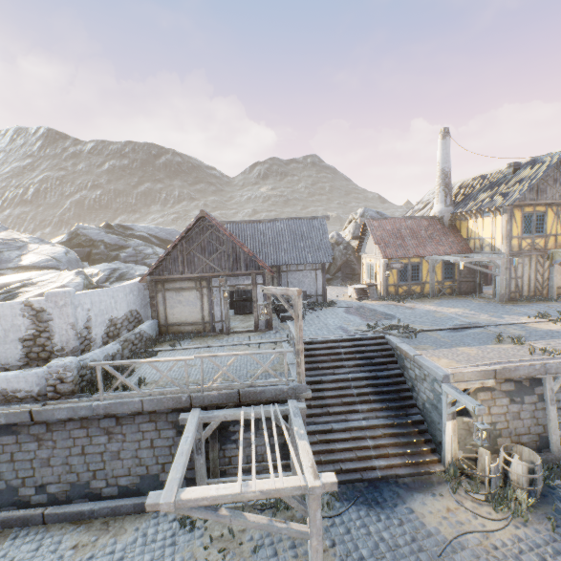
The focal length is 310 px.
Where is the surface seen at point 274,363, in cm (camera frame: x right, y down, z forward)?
(-22, 306, 1129)

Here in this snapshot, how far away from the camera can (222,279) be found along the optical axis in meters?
13.3

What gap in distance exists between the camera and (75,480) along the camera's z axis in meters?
8.97

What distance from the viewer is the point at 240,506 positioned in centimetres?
900

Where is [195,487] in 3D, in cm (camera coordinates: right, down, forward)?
(-168, 409, 603)

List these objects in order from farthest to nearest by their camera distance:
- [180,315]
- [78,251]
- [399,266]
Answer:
[78,251] > [399,266] > [180,315]

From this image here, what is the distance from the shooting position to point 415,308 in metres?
18.8

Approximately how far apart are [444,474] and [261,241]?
1531 cm

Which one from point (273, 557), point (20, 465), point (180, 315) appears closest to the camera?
point (273, 557)

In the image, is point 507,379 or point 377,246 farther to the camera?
point 377,246

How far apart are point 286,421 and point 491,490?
6.07m

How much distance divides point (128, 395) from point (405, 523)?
8523mm

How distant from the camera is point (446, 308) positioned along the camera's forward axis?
18485 millimetres

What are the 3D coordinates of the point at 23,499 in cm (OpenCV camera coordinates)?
(-751, 639, 881)

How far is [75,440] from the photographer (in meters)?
9.03

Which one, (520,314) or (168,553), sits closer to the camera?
(168,553)

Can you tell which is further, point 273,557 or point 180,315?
point 180,315

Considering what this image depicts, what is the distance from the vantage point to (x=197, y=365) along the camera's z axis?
1142 centimetres

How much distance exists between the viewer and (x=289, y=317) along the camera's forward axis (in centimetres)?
1685

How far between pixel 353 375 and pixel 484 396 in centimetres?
437

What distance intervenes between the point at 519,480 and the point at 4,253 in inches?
1145

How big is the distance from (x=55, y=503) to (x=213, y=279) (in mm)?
9496

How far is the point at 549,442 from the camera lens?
409 inches
